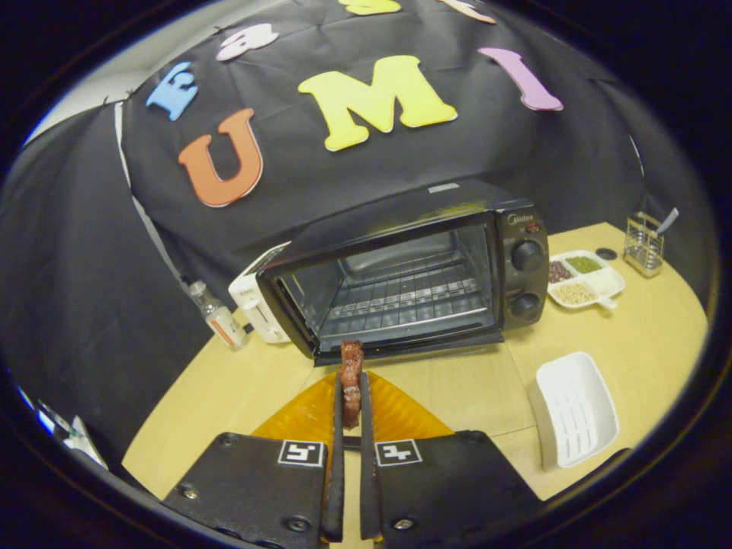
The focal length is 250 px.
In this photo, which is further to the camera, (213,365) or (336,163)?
(336,163)

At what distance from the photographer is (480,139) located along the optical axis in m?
0.480

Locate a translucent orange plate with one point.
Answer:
[308, 415]

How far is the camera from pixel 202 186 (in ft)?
1.941

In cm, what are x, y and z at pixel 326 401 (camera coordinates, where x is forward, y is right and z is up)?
(10.7, -1.9, -7.3)

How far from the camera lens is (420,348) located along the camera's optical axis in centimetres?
31.2

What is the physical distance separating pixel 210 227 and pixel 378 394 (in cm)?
78.2

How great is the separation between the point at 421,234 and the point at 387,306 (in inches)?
7.49

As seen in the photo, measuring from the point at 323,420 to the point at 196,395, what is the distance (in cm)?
48.0

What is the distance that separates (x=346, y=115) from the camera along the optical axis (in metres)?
0.494

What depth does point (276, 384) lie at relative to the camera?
0.355 meters

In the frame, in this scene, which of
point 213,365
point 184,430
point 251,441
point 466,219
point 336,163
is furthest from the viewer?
point 336,163

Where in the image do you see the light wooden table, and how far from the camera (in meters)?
[468,389], 0.248 meters

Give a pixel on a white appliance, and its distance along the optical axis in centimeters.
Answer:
(251, 306), 40.7 centimeters

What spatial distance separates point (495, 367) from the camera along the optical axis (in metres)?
0.261

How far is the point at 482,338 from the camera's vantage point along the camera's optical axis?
0.287 meters

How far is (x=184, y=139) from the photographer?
50.8 centimetres

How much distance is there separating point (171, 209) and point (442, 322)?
909mm

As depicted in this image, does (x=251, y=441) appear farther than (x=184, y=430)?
No

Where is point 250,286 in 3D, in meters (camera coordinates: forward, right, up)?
(0.396, -0.202, -0.023)

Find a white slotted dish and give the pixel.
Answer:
(573, 408)
